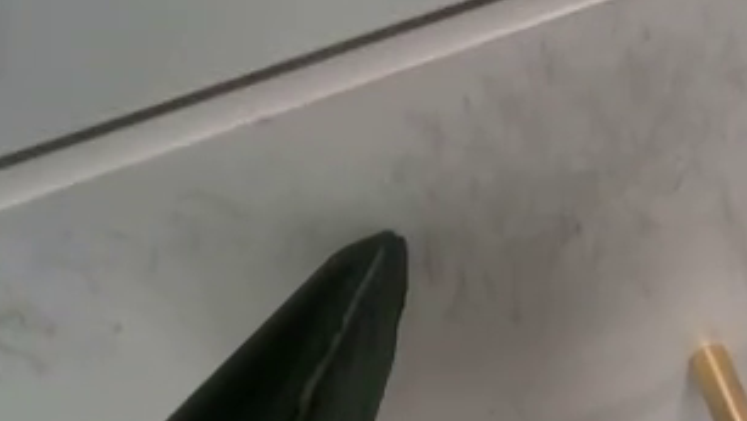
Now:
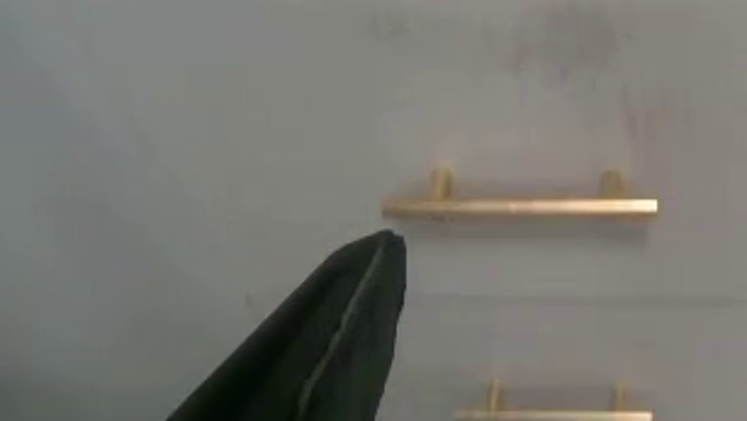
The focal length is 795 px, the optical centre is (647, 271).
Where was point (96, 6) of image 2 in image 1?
out of view
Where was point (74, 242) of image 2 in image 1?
out of view
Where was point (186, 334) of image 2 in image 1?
out of view
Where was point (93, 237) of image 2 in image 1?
out of view
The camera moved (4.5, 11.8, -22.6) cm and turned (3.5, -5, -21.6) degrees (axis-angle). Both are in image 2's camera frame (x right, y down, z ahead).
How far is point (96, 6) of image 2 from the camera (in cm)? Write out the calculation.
Same point in image 1: out of view, so can't triangulate
Estimated depth ≈ 39.4 cm
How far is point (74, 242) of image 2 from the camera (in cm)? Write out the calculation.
Same point in image 1: out of view, so can't triangulate
Estimated depth ≈ 53.2 cm
